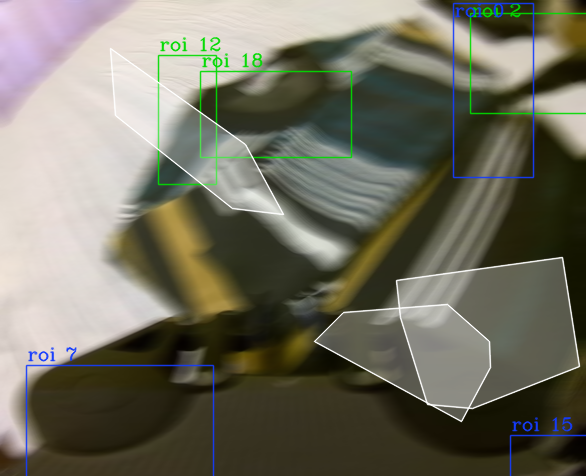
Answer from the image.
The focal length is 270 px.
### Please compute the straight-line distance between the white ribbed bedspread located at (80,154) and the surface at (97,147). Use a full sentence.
A string stretched from the white ribbed bedspread located at (80,154) to the surface at (97,147) would measure 0.037 m.

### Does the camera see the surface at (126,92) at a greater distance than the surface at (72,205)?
Yes

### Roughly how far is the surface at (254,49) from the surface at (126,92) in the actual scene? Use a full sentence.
The distance of the surface at (254,49) from the surface at (126,92) is about 0.184 m.

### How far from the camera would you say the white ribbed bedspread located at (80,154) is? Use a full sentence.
The camera's distance to the white ribbed bedspread located at (80,154) comes out to 0.257 m.

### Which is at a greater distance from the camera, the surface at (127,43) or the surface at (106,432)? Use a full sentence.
Looking at the surface at (127,43) and the surface at (106,432), the one further back is the surface at (127,43).

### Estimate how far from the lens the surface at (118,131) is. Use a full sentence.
The camera is separated from the surface at (118,131) by 0.254 m.

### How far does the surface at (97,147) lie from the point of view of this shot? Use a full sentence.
Looking through the camera, the surface at (97,147) is about 0.252 m away.

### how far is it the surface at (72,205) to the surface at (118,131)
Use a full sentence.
The direct distance between the surface at (72,205) and the surface at (118,131) works out to 0.101 m.

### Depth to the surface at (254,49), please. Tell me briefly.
The surface at (254,49) is at a depth of 0.268 m.

